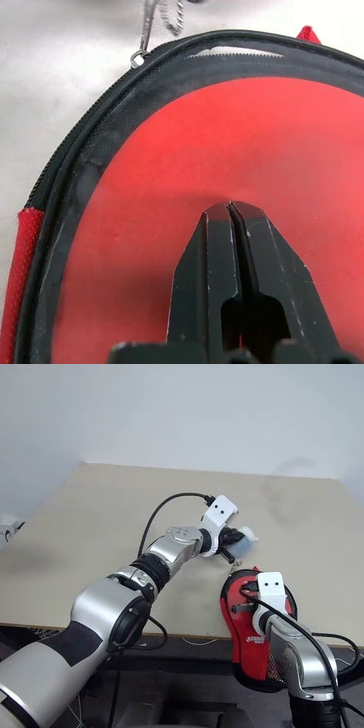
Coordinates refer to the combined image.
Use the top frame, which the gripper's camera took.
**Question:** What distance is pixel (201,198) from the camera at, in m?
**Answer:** around 0.105 m

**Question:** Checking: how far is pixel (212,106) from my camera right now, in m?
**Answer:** around 0.120 m

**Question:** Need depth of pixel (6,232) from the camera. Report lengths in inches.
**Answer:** around 4.4 in

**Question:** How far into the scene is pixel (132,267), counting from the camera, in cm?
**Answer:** around 9.3 cm

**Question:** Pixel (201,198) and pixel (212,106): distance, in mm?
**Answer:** around 39 mm

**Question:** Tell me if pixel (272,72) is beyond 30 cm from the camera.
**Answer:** no

